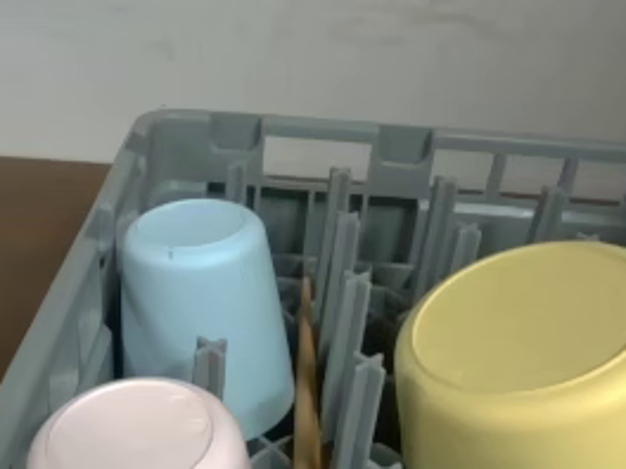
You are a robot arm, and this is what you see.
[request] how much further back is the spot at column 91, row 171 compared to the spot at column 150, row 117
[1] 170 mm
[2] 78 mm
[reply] 1
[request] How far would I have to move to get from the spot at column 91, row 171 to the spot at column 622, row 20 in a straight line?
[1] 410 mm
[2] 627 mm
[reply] 1
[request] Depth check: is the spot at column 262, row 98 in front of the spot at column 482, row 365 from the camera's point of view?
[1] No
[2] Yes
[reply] 1
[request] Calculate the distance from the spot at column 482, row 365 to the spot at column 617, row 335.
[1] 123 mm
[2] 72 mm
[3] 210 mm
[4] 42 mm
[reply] 4
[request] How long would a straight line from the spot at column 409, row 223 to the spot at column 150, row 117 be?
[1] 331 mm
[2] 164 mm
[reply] 2
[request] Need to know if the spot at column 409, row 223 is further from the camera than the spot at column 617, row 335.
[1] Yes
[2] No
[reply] 1
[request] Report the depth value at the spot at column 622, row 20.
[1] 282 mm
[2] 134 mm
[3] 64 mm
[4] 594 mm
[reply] 4
